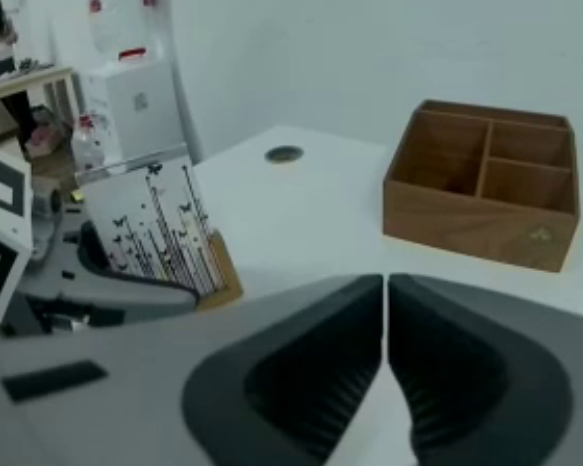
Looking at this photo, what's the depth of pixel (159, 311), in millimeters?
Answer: Approx. 254 mm.
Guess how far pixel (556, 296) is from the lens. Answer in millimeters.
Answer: Approx. 241 mm.
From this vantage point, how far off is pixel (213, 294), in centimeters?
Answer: Approx. 30.0 cm.
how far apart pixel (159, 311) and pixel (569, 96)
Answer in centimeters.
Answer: Approx. 69.7 cm.
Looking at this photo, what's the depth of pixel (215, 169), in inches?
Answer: Approx. 21.2 in.
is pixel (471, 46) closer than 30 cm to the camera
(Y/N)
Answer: N.
